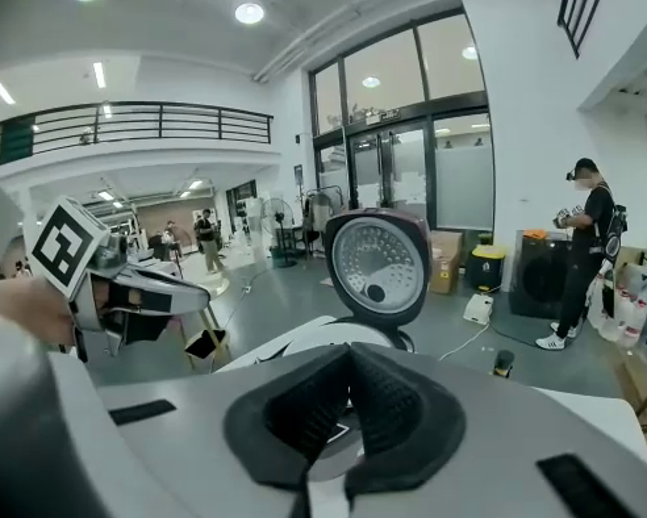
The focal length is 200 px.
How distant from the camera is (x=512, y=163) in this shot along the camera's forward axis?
1653 mm

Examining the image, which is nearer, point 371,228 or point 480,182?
point 371,228

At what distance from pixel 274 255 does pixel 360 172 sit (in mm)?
2714

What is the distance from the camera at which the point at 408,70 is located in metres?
2.297

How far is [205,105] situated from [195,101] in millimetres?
239

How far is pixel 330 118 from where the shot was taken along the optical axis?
3.659m

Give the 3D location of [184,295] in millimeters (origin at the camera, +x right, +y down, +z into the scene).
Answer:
(-141, 38, 185)

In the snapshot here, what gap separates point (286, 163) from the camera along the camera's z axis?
14.408ft

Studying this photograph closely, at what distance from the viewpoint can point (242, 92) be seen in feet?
12.139

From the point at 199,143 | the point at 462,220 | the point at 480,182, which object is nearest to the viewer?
the point at 480,182

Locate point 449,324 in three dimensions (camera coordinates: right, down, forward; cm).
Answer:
(122.1, 67.1, 169.3)

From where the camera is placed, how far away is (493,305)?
5.737 ft

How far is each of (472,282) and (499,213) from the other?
99.4 centimetres

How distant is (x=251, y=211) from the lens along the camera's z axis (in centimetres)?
499.8

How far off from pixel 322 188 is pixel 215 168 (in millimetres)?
2651

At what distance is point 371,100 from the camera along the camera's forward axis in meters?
2.933

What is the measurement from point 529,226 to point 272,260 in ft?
15.643

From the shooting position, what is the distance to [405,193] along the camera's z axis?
305.1 cm

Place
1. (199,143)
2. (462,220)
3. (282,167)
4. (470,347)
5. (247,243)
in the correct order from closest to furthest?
(470,347), (462,220), (199,143), (282,167), (247,243)

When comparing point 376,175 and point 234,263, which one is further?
point 234,263

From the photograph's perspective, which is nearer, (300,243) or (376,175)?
(376,175)

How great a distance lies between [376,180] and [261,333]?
3.032 m

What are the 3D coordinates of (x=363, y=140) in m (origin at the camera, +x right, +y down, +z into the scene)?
(0.707, -2.233, 3.289)
